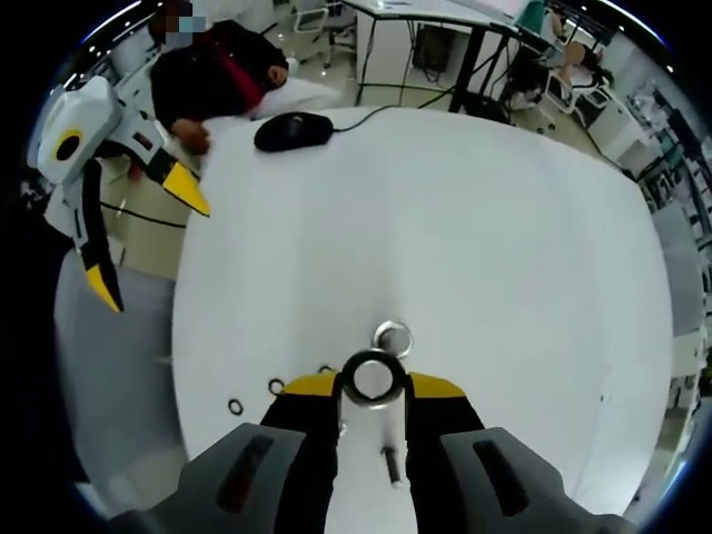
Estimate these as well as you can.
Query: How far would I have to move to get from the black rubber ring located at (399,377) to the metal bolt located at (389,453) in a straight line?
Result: 11.9 cm.
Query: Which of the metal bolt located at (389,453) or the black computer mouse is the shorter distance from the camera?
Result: The metal bolt.
